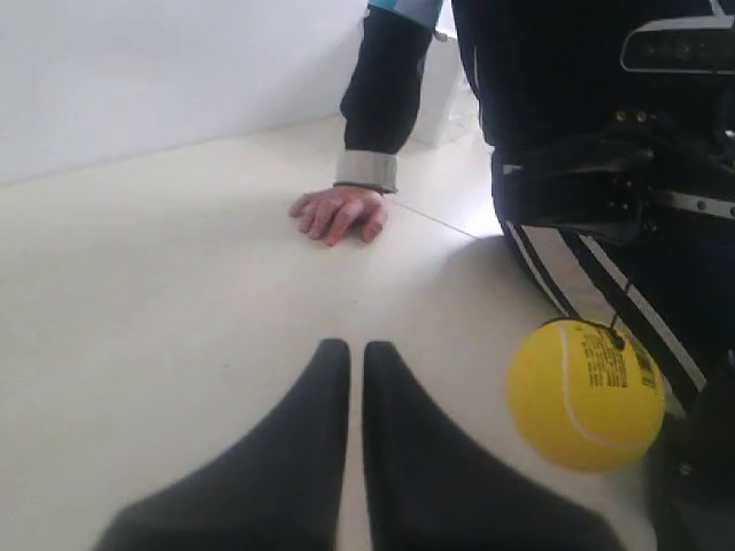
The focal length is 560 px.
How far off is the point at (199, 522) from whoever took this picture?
0.052 meters
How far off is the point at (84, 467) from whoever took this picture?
0.350 meters
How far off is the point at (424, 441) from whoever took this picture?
0.077 meters
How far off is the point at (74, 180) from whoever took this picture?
0.685 meters
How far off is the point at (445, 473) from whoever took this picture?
0.068 meters
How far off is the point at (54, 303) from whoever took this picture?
0.476 meters
